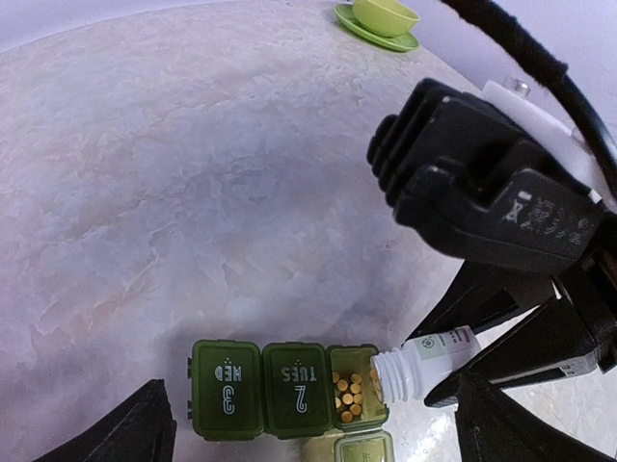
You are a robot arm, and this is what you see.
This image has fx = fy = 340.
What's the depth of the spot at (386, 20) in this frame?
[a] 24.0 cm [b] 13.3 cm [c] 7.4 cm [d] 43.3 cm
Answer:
d
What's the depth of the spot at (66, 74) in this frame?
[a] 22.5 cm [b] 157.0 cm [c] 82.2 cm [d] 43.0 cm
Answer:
a
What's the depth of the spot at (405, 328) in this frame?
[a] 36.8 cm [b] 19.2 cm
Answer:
b
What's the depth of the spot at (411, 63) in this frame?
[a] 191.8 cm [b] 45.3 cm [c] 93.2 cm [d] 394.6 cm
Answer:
b
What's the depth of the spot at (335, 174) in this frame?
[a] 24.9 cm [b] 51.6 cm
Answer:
a
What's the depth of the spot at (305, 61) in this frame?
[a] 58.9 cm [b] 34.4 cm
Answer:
b
